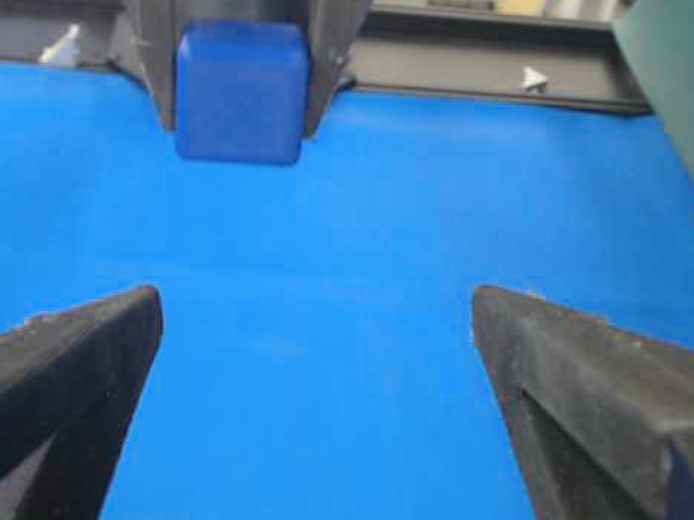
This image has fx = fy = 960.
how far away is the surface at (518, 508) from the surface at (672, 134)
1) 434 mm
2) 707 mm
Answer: 1
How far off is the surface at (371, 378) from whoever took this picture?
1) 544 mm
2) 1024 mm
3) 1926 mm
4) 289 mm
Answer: 1
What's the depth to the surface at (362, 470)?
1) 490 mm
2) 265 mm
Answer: 1
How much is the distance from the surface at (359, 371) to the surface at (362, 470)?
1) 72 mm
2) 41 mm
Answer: 1
